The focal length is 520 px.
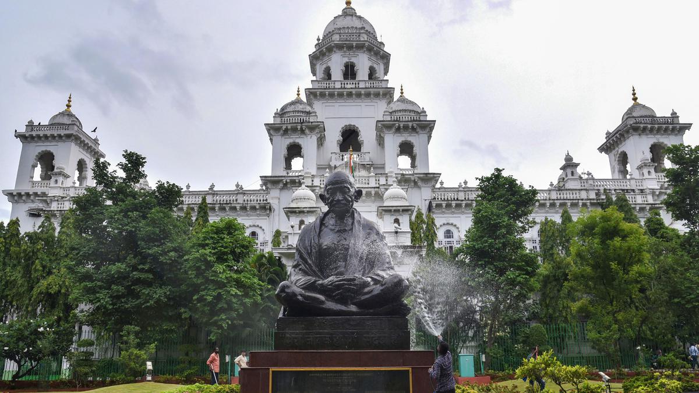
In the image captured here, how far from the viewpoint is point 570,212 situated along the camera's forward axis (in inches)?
1756

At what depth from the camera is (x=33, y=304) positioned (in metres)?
28.7

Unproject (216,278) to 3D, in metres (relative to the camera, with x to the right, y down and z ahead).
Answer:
(-6.42, 3.96, 25.08)

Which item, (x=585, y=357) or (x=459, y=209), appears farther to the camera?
(x=459, y=209)

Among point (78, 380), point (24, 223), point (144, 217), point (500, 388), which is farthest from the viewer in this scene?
point (24, 223)

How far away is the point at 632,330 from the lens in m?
24.7

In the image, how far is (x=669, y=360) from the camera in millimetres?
22031

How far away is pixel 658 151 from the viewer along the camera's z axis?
2029 inches

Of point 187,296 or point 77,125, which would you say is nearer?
point 187,296

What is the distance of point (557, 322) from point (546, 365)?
61.0 ft

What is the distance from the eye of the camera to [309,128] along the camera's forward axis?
4594 centimetres

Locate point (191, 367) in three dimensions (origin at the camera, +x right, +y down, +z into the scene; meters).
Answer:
(-7.46, 8.08, 24.50)

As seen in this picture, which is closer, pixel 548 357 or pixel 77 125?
pixel 548 357

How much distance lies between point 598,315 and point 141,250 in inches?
891

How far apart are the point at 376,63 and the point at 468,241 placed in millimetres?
28372

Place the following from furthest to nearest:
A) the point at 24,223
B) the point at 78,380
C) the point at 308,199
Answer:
the point at 24,223
the point at 308,199
the point at 78,380

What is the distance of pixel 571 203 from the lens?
4422cm

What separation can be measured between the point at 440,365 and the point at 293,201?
101 ft

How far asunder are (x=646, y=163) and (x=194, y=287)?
1626 inches

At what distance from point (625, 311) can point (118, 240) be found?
25.4 metres

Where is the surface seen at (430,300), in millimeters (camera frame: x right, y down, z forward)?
(4377, 5616, 27984)

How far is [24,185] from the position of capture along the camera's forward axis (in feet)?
156

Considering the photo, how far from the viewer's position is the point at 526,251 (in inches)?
1122
